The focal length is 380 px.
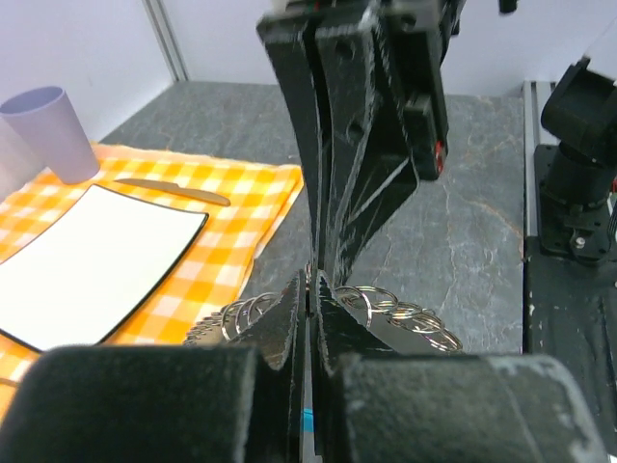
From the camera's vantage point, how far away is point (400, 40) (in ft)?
0.503

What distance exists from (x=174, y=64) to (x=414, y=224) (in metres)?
0.703

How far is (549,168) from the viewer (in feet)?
1.407

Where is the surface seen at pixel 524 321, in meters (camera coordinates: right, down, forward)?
(0.195, 0.083, 0.347)

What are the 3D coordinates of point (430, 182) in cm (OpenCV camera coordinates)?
(15.2, -6.5, 49.5)

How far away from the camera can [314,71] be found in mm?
156

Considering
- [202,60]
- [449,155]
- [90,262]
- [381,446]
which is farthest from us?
[202,60]

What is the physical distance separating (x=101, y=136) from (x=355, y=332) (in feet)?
2.551

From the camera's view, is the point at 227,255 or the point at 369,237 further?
the point at 227,255

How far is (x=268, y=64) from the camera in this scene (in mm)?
788

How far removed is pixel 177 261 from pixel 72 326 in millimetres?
119

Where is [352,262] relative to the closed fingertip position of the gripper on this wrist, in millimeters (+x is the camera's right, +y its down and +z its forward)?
(21, -3, 44)

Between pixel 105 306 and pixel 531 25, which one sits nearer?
pixel 105 306

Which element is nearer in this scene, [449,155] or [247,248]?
[247,248]

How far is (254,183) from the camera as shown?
52.6cm

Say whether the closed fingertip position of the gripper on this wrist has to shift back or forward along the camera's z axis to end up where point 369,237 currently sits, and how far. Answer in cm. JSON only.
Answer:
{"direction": "forward", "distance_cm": 5.3}

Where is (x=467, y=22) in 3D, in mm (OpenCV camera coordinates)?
(252, -345, 615)

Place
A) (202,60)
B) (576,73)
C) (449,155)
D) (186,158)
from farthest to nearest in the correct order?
(202,60), (186,158), (449,155), (576,73)

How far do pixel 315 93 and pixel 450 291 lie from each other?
0.281 metres

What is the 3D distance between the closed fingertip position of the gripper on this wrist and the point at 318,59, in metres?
0.091

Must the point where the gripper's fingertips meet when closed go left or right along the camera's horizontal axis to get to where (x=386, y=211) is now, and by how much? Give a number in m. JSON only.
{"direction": "right", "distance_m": 0.041}

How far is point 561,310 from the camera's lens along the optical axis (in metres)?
0.346

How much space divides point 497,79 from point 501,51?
0.158 ft

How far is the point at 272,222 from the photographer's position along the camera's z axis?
464 mm

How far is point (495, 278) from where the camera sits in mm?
381

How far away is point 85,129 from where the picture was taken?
69.2 centimetres

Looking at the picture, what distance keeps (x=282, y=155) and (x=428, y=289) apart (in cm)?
31.1
